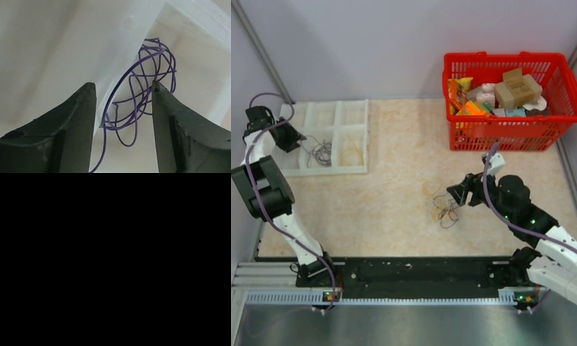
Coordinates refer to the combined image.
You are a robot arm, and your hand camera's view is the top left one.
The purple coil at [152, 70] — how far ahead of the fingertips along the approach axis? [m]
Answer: 0.080 m.
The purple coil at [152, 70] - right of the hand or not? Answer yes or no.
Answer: Yes.
